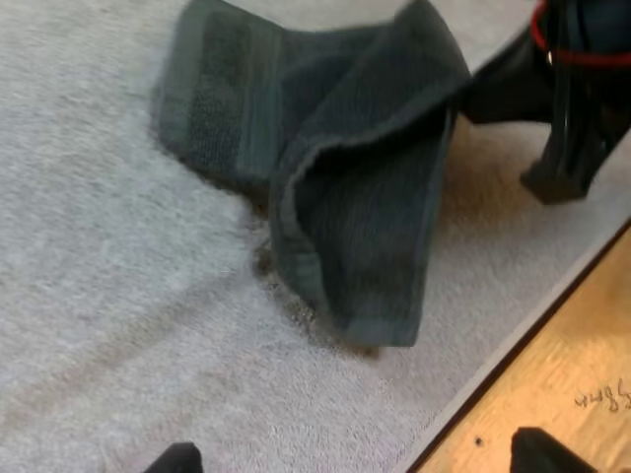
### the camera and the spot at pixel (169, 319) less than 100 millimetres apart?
Nope

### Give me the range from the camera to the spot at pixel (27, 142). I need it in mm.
315 millimetres, roughly.

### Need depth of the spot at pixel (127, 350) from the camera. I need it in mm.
About 294 millimetres.

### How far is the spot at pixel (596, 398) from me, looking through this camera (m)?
About 0.381 metres.

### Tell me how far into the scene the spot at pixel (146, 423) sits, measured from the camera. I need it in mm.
The depth is 285 millimetres.

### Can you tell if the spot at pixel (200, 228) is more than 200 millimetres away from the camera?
Yep

